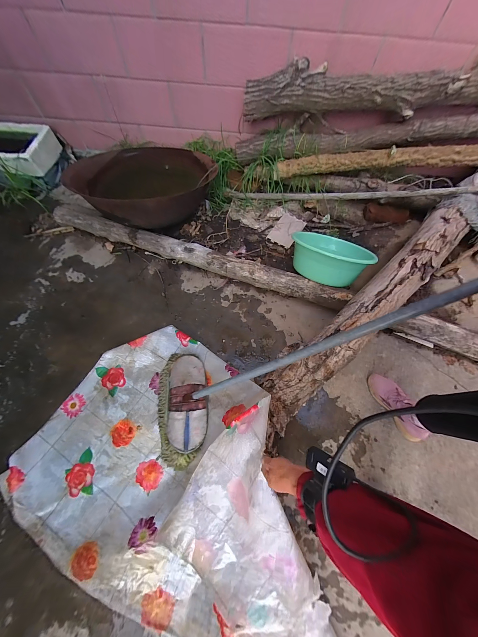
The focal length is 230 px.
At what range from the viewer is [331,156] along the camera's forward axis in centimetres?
118.1

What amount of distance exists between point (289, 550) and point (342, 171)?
155.5 cm

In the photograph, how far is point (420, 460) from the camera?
788 millimetres

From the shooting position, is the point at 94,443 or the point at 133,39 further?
the point at 133,39

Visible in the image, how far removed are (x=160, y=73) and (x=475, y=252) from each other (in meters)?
1.753

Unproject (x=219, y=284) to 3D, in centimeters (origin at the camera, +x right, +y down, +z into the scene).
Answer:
(-9.6, -16.6, 111.2)

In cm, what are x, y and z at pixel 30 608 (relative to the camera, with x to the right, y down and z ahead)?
(-57.5, 79.9, 63.4)

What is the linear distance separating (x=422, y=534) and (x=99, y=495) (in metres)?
0.888

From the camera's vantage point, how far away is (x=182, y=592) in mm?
632

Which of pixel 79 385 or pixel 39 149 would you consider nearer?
pixel 79 385

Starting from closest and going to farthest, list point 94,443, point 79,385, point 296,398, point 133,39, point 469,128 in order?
point 296,398 < point 94,443 < point 79,385 < point 133,39 < point 469,128

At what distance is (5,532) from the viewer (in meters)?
0.700

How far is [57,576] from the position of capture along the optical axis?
0.665 meters

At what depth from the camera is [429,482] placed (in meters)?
0.758

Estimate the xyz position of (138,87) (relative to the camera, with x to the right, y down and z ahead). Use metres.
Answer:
(-0.499, -1.146, 1.140)

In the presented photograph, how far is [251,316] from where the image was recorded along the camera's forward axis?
1.047 metres

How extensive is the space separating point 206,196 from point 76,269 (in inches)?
31.52

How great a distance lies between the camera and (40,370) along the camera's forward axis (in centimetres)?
90.8

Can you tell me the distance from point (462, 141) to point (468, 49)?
0.357m

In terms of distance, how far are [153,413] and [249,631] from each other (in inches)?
23.85

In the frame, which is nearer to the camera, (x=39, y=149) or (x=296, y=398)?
(x=296, y=398)

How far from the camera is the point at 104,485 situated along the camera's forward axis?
2.484 ft

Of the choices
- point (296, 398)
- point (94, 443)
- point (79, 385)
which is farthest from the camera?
point (79, 385)
